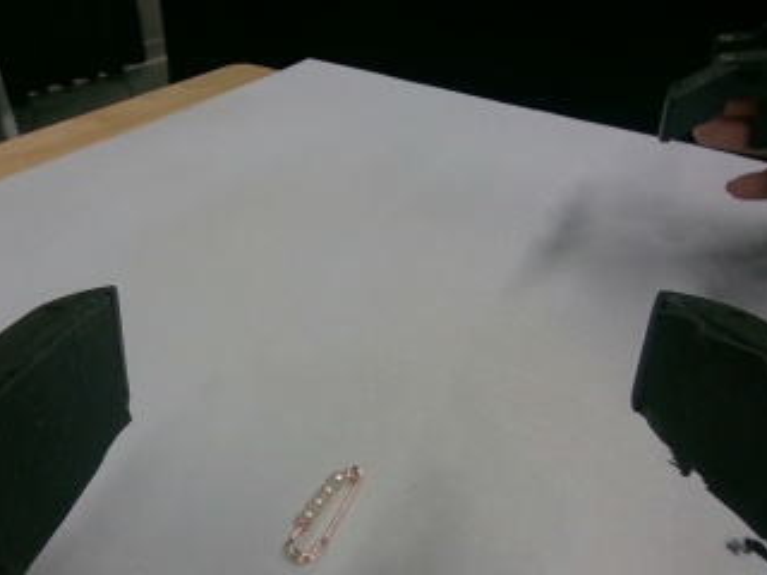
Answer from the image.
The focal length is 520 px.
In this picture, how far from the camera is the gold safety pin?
18.5 cm.
